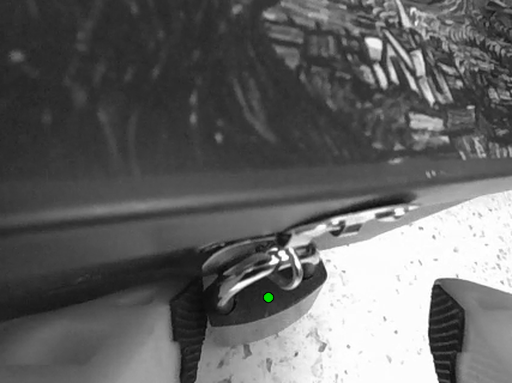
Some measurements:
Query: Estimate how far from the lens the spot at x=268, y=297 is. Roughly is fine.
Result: Somewhere near 92 millimetres.
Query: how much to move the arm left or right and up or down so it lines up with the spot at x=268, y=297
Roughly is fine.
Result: 9 millimetres to the left and 2 millimetres up, roughly.
